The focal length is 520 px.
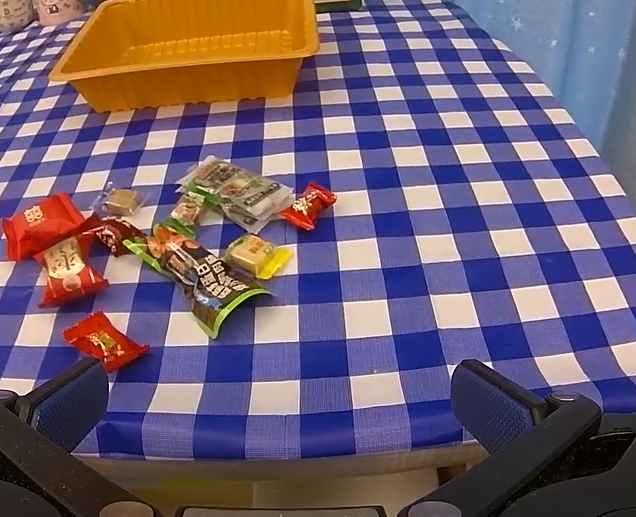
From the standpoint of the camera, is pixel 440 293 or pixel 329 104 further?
pixel 329 104

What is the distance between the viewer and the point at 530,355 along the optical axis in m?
0.296

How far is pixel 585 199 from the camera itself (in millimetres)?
389

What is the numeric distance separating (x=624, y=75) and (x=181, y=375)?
1120 mm

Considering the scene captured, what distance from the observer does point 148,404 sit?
11.02 inches

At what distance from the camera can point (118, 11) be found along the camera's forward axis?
1.915 feet

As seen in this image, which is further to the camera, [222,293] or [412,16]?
[412,16]

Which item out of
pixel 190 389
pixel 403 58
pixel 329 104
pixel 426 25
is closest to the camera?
pixel 190 389

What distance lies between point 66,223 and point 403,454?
29.6 centimetres

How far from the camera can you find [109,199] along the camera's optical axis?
0.400 metres

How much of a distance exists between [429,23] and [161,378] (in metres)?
0.550

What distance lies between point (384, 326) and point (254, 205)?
0.128 metres

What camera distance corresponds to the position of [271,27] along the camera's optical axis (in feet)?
2.005

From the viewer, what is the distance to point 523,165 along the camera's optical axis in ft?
1.390

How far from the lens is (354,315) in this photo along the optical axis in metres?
0.325

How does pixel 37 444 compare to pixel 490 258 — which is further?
pixel 490 258

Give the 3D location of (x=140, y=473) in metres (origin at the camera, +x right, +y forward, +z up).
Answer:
(-0.096, 0.262, -0.120)

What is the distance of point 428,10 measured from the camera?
666 millimetres

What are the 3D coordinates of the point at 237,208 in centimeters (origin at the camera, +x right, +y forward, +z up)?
(-5.9, 38.3, 3.6)

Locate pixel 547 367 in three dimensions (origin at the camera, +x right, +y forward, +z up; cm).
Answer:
(13.7, 29.0, -6.5)

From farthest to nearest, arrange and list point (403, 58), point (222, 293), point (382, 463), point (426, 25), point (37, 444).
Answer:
1. point (426, 25)
2. point (403, 58)
3. point (222, 293)
4. point (382, 463)
5. point (37, 444)

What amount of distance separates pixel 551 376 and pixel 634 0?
961 mm

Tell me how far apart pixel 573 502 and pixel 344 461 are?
0.693 feet
